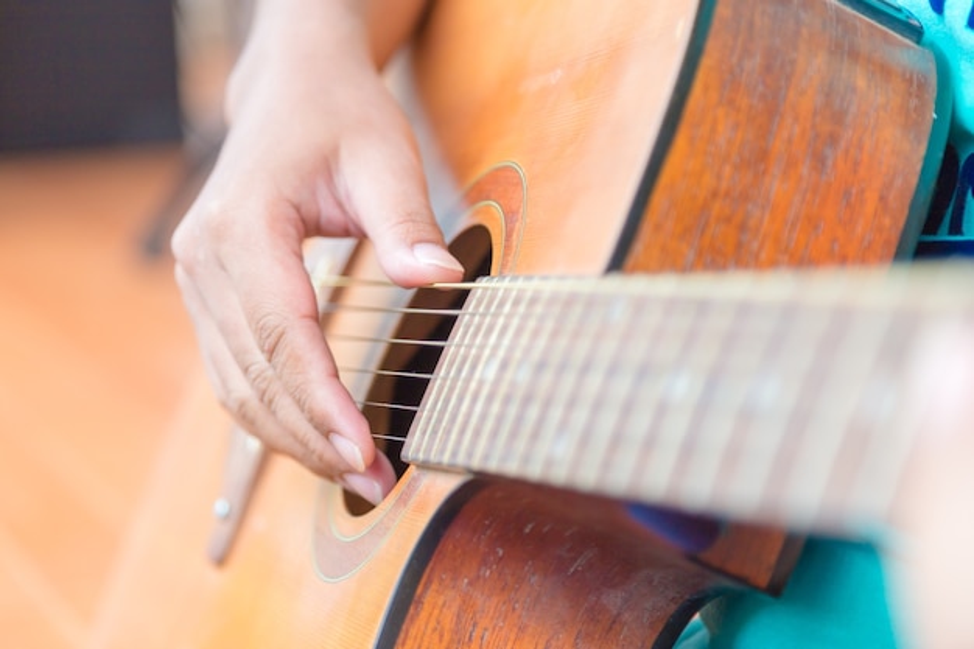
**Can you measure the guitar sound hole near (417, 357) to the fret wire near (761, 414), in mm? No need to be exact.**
about 203 millimeters

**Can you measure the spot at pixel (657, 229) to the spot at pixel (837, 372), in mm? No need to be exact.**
about 89 millimeters

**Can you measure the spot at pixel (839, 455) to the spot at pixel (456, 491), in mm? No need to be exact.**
about 129 millimeters

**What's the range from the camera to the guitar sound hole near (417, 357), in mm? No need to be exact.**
about 519 millimeters

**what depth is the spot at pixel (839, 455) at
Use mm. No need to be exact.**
about 321 millimeters

